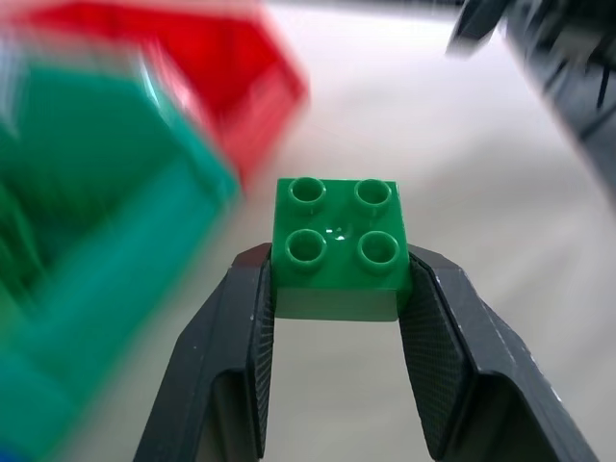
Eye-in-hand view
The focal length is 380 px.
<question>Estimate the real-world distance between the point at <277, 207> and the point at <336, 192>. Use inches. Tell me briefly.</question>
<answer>Looks like 0.6 in.</answer>
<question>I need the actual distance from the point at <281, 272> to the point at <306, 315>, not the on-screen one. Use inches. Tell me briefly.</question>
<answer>Close to 0.7 in.</answer>
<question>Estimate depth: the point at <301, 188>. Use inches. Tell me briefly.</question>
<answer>It's roughly 4.0 in from the lens.</answer>
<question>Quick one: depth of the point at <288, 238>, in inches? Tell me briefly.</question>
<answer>I'd estimate 3.5 in.</answer>
